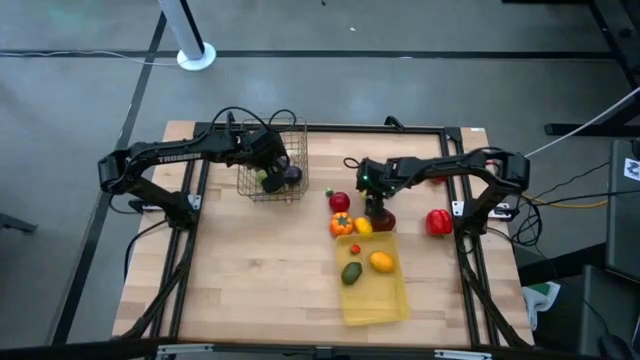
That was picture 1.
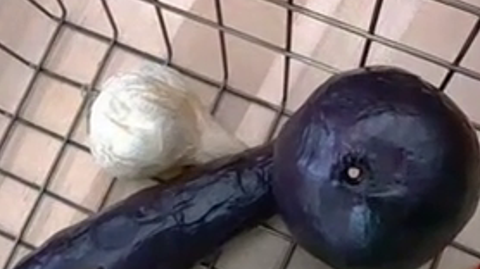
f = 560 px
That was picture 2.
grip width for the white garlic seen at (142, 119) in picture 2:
50 millimetres
